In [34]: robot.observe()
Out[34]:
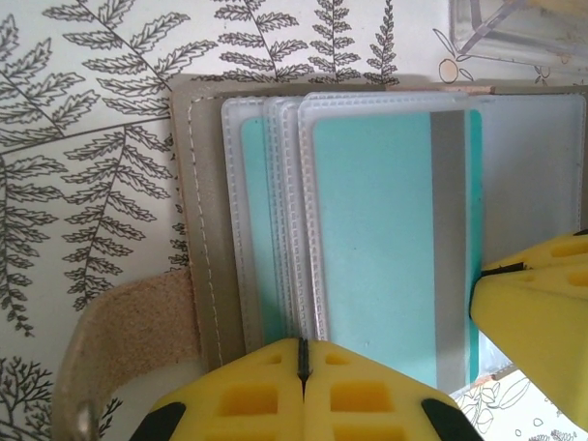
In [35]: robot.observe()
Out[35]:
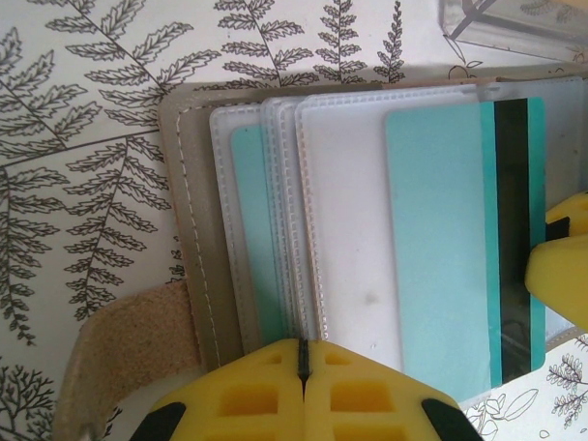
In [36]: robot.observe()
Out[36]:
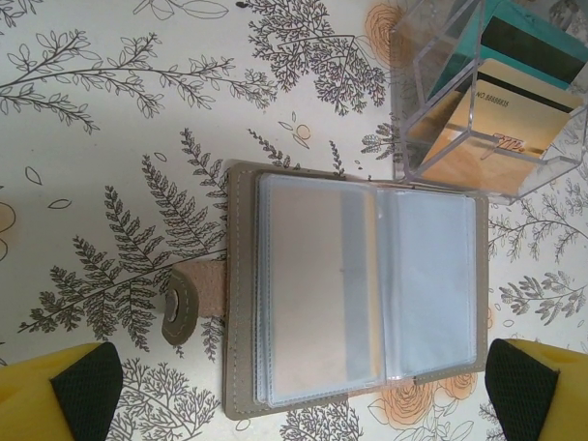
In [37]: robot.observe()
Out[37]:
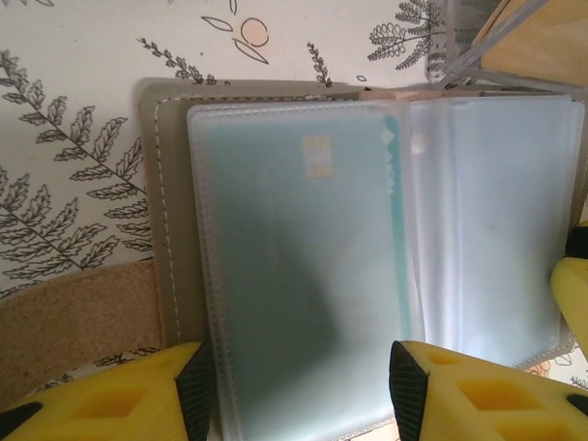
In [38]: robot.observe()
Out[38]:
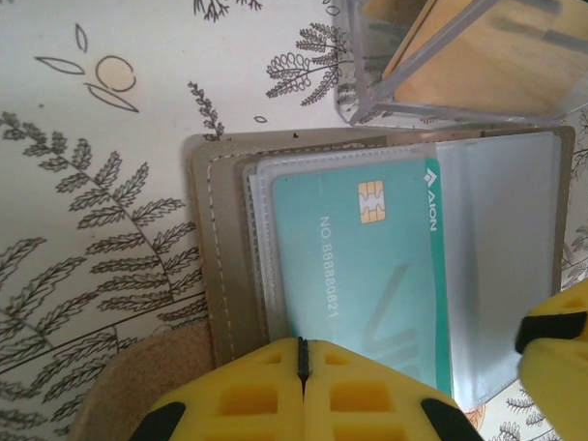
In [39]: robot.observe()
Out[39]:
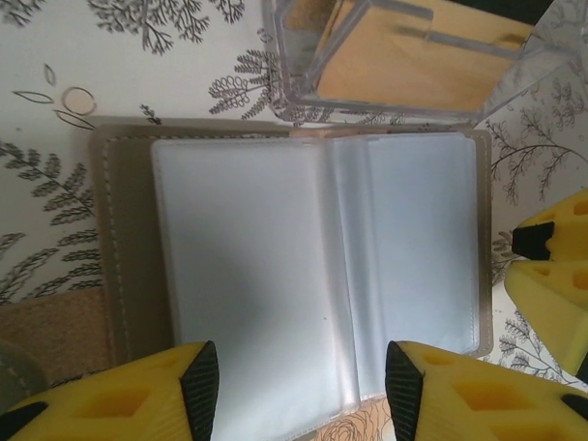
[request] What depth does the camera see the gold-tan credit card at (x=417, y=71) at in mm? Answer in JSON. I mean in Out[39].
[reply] {"result_mm": 128}
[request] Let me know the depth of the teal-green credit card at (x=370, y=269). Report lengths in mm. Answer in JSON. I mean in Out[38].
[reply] {"result_mm": 103}
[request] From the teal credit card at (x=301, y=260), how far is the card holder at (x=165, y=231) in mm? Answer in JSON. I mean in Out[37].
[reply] {"result_mm": 35}
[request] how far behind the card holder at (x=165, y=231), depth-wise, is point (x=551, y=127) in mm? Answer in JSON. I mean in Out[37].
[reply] {"result_mm": 38}
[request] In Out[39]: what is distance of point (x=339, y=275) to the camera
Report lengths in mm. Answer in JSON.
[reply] {"result_mm": 127}
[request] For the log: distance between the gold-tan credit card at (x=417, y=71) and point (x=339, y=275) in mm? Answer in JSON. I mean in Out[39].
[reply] {"result_mm": 75}
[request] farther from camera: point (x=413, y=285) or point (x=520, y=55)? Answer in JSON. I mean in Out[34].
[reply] {"result": "point (x=520, y=55)"}
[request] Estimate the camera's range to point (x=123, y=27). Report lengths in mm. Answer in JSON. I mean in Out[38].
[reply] {"result_mm": 78}
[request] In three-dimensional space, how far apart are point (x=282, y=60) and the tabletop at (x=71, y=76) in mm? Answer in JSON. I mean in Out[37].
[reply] {"result_mm": 51}
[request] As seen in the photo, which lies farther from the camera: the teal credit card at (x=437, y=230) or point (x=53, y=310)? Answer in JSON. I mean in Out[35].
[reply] {"result": "teal credit card at (x=437, y=230)"}
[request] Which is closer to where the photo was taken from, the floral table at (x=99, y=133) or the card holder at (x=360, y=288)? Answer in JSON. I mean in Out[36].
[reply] {"result": "floral table"}
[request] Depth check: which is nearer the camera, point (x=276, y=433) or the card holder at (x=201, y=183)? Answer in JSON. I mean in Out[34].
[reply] {"result": "point (x=276, y=433)"}
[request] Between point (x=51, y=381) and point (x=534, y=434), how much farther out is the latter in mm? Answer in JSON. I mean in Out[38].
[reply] {"result_mm": 101}
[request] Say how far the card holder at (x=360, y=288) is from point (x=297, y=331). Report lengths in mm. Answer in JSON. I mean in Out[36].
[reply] {"result_mm": 36}
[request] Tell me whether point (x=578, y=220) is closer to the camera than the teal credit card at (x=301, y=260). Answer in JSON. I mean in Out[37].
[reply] {"result": false}
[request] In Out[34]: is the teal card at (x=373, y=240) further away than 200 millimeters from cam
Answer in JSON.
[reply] {"result": false}
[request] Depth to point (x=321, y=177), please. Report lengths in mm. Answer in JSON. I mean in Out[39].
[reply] {"result_mm": 125}
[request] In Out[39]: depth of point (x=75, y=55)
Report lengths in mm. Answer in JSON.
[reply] {"result_mm": 96}
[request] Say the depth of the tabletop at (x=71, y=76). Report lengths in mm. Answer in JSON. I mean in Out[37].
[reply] {"result_mm": 83}
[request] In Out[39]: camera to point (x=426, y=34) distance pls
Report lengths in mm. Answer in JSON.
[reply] {"result_mm": 117}
